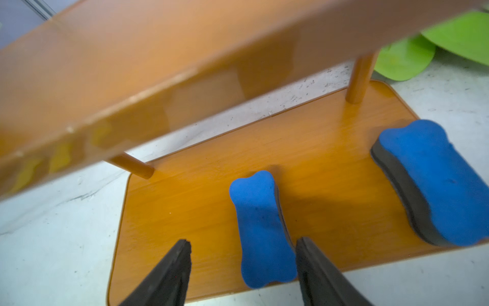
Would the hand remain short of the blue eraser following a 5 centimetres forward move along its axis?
no
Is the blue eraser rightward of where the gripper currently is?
yes
